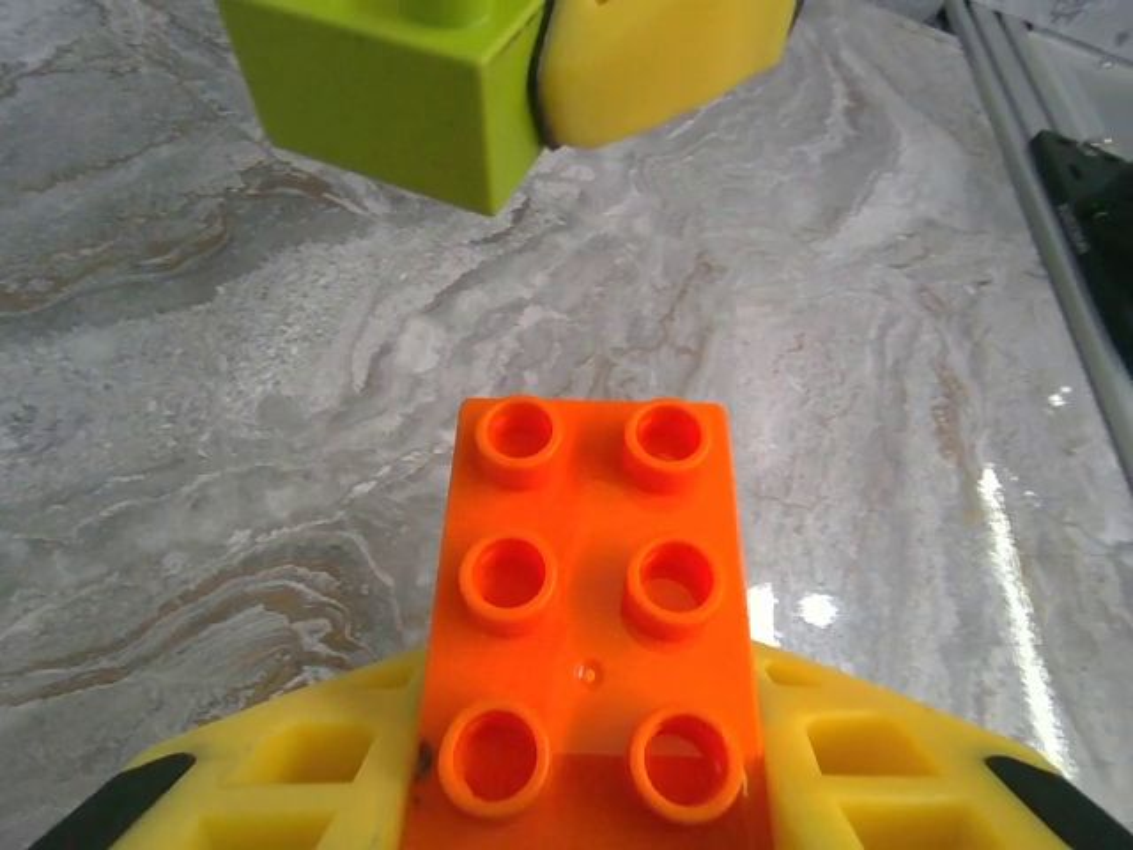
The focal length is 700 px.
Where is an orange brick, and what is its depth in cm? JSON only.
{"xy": [592, 707], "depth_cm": 6.3}
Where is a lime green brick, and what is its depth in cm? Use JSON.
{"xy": [402, 92], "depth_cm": 7.0}
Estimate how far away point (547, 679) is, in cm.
6.4
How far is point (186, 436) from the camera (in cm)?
19.0
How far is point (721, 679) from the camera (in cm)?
6.4
